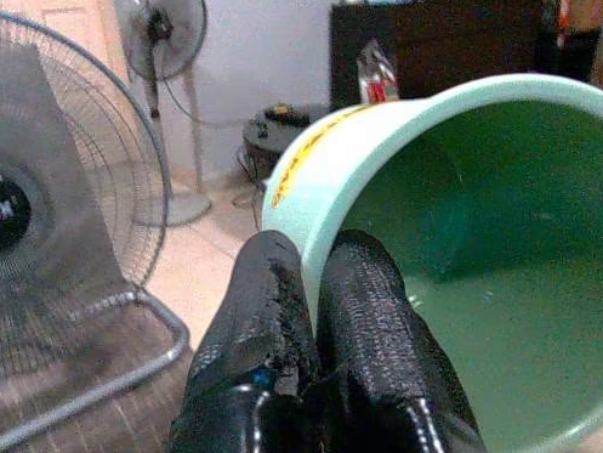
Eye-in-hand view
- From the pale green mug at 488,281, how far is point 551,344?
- Approximately 1.2 in
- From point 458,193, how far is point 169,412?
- Approximately 24.2 in
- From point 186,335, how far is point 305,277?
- Approximately 27.2 in
